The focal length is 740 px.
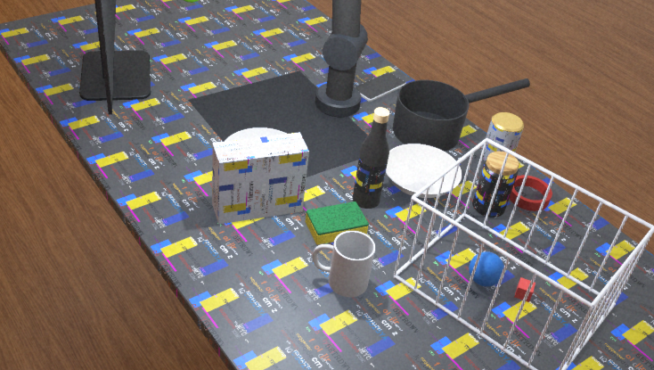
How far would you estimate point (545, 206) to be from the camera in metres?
1.644

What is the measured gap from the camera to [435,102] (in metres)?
1.860

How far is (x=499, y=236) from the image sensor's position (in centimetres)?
155.7

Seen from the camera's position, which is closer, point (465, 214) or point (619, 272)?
point (619, 272)

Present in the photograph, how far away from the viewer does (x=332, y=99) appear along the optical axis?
1.828 metres

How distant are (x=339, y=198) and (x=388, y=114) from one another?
0.793ft

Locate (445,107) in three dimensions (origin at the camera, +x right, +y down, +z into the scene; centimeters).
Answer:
(29.4, -19.3, 185.5)

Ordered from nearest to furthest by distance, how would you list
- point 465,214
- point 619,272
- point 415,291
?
point 619,272
point 415,291
point 465,214

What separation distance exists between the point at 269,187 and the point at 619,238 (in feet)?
2.476

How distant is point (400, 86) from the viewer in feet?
6.425

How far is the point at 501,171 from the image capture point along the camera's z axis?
1.478m

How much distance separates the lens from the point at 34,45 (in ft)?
6.386

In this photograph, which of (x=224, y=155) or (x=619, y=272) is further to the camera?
(x=224, y=155)

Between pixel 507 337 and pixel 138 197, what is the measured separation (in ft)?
2.574

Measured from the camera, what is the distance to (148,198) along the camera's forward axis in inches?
60.70

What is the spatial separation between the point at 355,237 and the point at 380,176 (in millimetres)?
191

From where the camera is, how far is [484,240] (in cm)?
124.4

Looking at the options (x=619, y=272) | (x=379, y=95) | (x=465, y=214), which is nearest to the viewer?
(x=619, y=272)

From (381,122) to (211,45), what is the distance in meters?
0.759

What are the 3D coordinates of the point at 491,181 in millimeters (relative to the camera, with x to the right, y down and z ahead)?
(340, -7, 1543)

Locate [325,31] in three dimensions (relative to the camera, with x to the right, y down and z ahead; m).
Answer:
(-0.004, -0.446, 2.156)

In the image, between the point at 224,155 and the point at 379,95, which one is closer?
the point at 224,155

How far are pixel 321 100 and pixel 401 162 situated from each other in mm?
274
